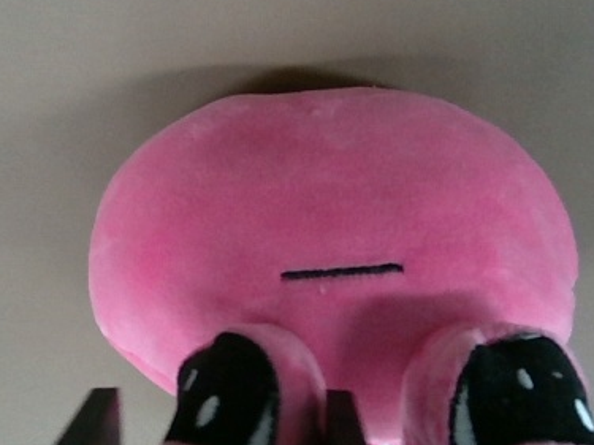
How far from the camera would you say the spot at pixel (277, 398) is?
It's about 5.8 inches away.
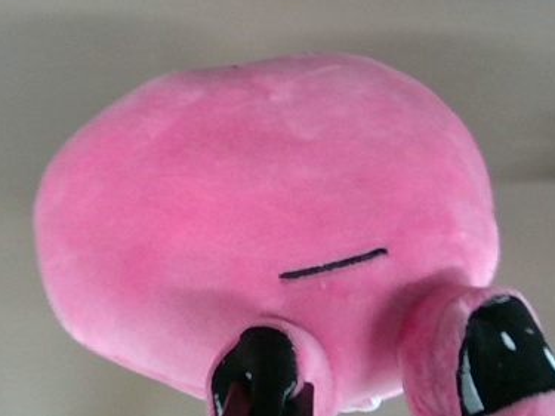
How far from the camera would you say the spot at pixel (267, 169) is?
It's about 7.4 inches away.
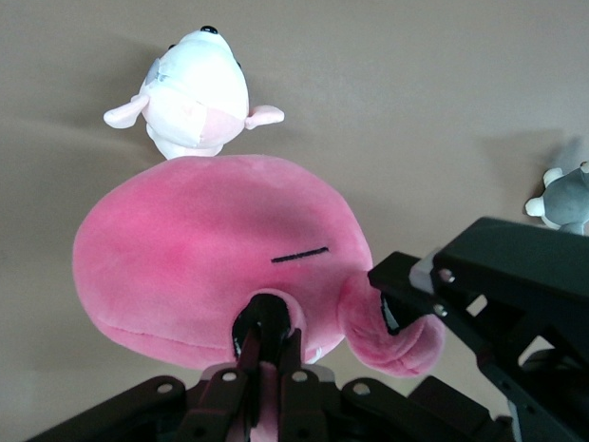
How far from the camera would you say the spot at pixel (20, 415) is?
It's about 20.6 inches away.
